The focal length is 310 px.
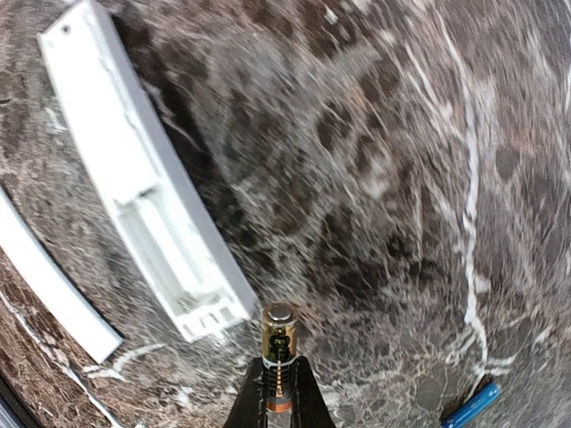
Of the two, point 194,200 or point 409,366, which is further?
point 409,366

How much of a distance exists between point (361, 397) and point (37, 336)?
0.200 m

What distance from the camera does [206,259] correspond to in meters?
0.106

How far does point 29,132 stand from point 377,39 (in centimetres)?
17.5

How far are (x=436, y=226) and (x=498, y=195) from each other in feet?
0.118

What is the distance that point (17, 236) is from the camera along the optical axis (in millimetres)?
129

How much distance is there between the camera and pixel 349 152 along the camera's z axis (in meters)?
0.116

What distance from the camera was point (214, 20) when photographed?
10.8 cm

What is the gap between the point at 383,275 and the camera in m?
0.124

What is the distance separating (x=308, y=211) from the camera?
0.121m

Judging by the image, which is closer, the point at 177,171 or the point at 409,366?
the point at 177,171

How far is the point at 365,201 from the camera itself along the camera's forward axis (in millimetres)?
119

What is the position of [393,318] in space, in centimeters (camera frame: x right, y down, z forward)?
(5.3, 4.8, 12.8)

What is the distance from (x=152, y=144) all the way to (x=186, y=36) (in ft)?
0.173

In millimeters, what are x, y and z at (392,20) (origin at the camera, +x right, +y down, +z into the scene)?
(48, -82, 104)

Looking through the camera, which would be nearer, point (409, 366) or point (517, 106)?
point (517, 106)

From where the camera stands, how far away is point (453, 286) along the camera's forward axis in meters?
0.124
